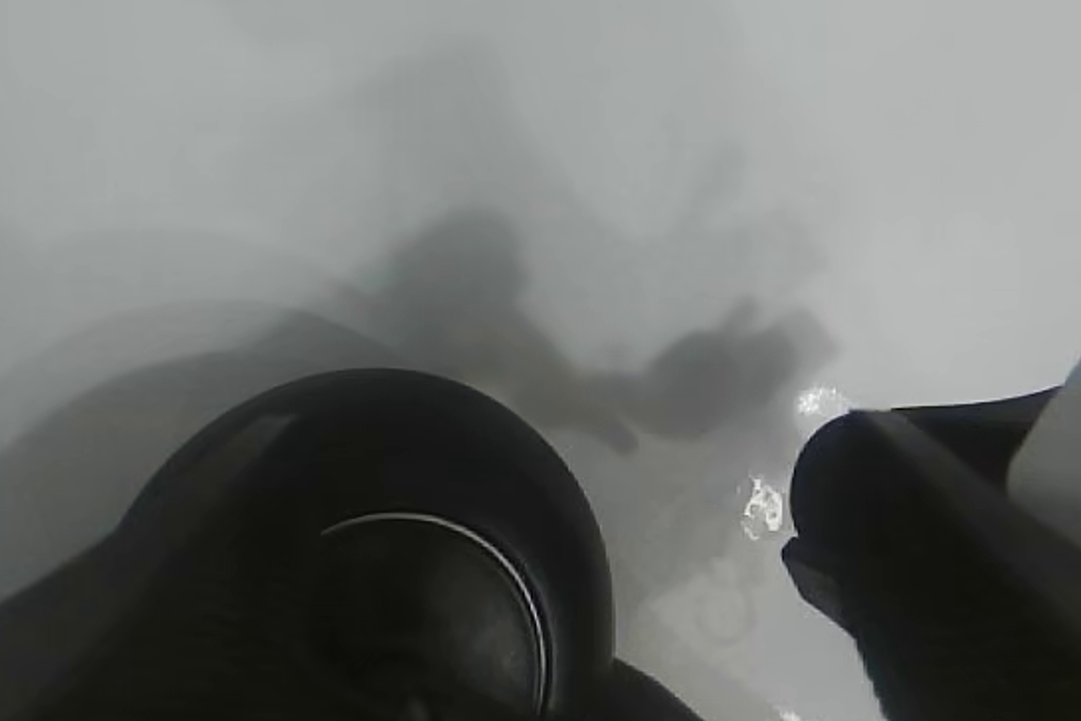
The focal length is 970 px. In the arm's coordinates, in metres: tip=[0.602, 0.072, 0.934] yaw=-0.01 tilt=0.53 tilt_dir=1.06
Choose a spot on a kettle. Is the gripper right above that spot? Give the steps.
Kettle: pixel (387, 579)
Spot straight below the gripper: (401, 392)
Gap right in the picture ≈ -0.006 m
Gap up in the picture ≈ -0.043 m
Picture right, in the arm's axes = (cos(yaw), sin(yaw)) = (cos(-0.01), sin(-0.01)) = (1.000, -0.010)
Picture up, in the arm's axes = (-sin(yaw), cos(yaw)) = (0.010, 1.000)
Move = gap right × picture right + gap up × picture up = -0.006 × (1.000, -0.010) + (-0.043) × (0.010, 1.000) = (-0.006, -0.043) m
Goal = tip + move = (0.602, 0.072) + (-0.006, -0.043) = (0.596, 0.029) m
Length of the move = √((-0.006)² + (-0.043)²) = 0.043 m
Lined up (within 0.02 m)? 0.043 ≥ 0.02, so no
